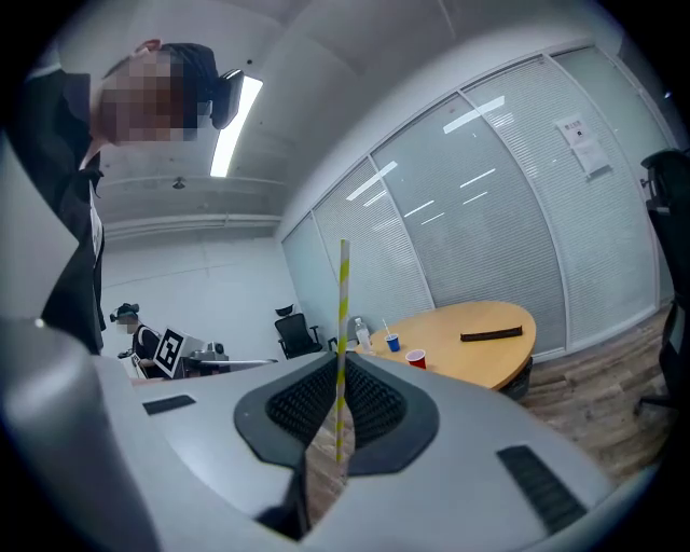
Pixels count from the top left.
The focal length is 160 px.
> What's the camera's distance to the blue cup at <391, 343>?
Around 795 mm.
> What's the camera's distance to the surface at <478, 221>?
Around 1031 mm.
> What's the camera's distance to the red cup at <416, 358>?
Around 550 mm.
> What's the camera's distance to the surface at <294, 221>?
Around 2602 mm.
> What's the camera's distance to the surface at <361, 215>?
Around 1758 mm.
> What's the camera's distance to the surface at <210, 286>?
Around 2210 mm.
